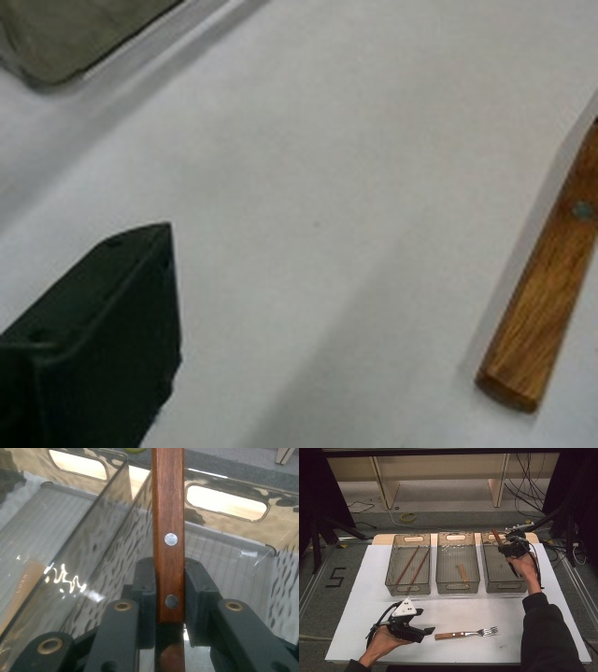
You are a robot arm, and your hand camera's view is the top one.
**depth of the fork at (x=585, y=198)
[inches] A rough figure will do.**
7

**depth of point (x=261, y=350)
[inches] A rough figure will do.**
6

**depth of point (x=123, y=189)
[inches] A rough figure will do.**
7

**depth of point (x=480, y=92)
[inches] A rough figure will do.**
8

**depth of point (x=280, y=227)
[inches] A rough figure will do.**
7

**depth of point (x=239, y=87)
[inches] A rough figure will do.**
8

